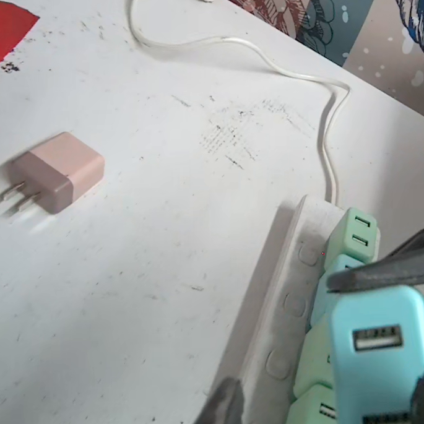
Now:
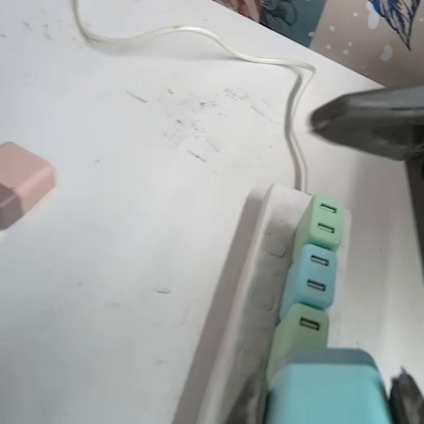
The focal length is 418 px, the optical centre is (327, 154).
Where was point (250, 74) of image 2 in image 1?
[287, 88]
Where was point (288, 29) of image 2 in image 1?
[323, 48]
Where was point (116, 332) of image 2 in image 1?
[151, 323]
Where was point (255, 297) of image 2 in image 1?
[287, 302]
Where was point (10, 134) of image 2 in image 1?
[66, 125]
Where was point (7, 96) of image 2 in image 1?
[63, 89]
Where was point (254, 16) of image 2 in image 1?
[292, 33]
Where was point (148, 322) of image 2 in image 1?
[181, 317]
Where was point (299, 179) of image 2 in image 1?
[330, 192]
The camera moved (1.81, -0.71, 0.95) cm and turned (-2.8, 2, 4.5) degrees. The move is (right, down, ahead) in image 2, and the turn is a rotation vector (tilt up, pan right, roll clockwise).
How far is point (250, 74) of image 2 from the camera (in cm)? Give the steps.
Same point in image 1: (287, 88)
Lens distortion: small, but non-square pixels can throw off triangulation
Estimated depth ~ 50.0 cm
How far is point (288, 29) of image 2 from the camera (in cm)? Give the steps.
Same point in image 1: (323, 48)
Lens distortion: small, but non-square pixels can throw off triangulation
Estimated depth ~ 64.8 cm
